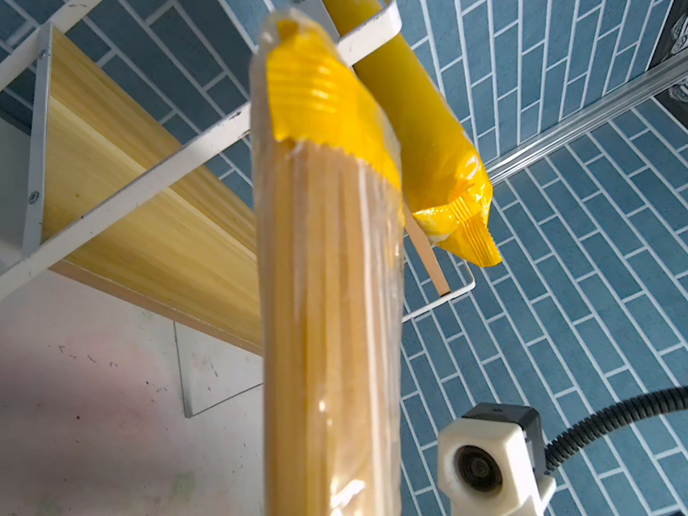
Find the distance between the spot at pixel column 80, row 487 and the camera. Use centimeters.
31.5 centimeters.
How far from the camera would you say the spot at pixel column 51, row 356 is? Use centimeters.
35.0 centimeters.
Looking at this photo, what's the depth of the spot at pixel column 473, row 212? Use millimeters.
202 millimeters.
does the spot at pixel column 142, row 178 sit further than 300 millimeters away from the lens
No.
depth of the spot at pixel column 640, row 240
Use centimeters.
72.6 centimeters.
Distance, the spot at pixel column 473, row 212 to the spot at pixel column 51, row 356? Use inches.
14.7 inches.
